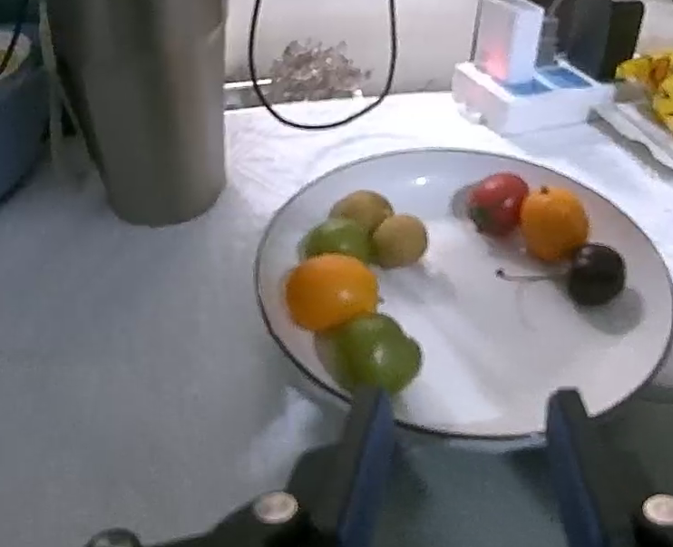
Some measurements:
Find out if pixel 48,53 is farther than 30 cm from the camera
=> No.
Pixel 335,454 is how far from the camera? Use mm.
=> From where the picture was taken, pixel 335,454 is about 97 mm away.
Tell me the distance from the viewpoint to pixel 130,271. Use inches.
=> The distance between the lens and pixel 130,271 is 10.4 in.
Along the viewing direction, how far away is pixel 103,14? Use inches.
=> From where the picture was taken, pixel 103,14 is about 8.1 in away.
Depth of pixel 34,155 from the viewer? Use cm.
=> The depth of pixel 34,155 is 31.4 cm.
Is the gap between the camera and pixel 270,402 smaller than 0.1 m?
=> No.
